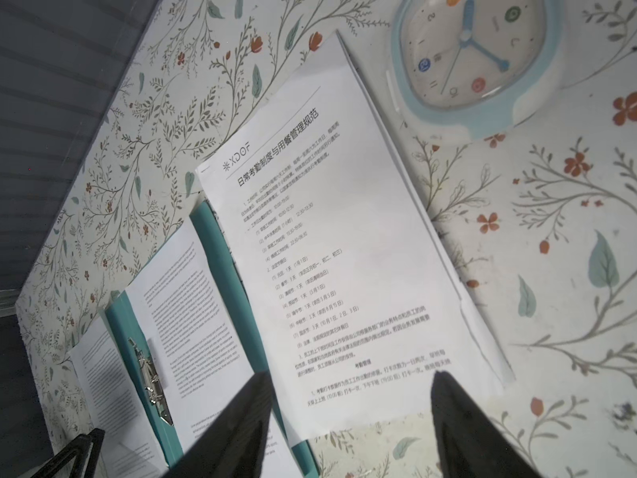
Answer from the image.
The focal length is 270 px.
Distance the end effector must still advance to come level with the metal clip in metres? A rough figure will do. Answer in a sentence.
Only counting the approach direction, the metal clip is forward of the fingertip plane by 0.18 m.
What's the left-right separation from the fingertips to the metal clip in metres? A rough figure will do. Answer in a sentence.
Measured sideways from the fingers, the position of the metal clip is 0.27 m left.
